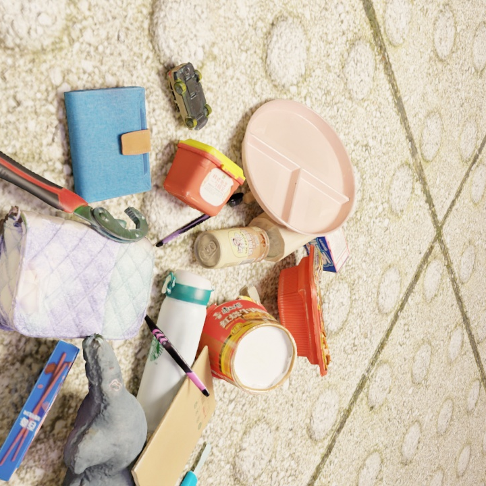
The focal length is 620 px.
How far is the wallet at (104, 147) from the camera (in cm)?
74.7
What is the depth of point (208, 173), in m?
0.809
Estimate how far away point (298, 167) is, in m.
0.968
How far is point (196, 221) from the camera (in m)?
0.902
